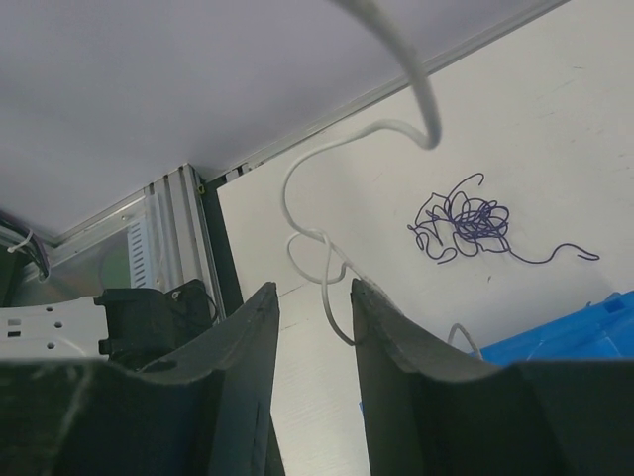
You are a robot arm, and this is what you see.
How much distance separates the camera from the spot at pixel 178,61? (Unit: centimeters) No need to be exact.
~49 cm.
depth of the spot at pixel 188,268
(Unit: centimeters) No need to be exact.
~54 cm.
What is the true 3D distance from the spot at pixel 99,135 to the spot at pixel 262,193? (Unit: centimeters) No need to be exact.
~24 cm.
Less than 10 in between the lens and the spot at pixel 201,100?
No.
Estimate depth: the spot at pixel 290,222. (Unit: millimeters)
~503 mm.
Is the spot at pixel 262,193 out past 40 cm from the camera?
Yes.
